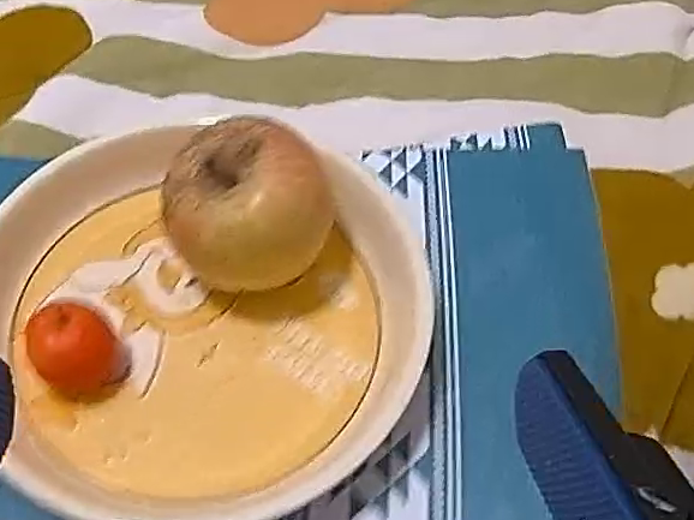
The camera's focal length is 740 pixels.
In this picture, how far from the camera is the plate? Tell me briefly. That's 0.284 m.
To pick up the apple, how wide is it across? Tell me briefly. Best guess: 0.067 m.
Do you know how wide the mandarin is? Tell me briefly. I'd estimate 0.043 m.
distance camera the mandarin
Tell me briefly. Its depth is about 0.276 m.
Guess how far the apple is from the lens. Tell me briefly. 0.280 m.
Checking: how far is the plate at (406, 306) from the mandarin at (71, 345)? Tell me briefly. About 0.133 m, straight-line.
